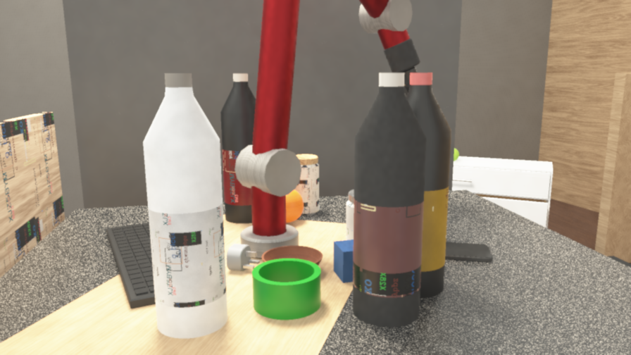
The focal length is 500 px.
<question>Between the bottle seen at (232, 144) and the plug seen at (240, 258), which is nearer the lens?</question>
<answer>Closer: the plug</answer>
<question>The point at (234, 106) and the point at (173, 234): which is further from the camera?</question>
<answer>The point at (234, 106) lies farther out.</answer>
<question>Work out how far the point at (355, 230) is from the point at (319, 313).</question>
<answer>About 0.124 metres apart.</answer>
<question>is the point at (110, 246) behind the point at (401, 239) depth-wise
Yes or no?</question>
<answer>yes</answer>
